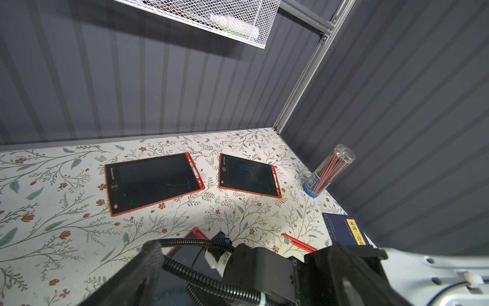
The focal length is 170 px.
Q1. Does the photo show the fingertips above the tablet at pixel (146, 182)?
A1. Nope.

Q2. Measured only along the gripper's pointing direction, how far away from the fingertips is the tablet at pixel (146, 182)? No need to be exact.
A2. About 31 cm.

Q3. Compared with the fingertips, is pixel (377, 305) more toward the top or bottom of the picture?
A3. Bottom.

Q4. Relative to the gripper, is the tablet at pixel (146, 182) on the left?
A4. Yep.

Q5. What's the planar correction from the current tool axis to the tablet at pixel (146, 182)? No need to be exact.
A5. 26 cm to the left, 18 cm down.

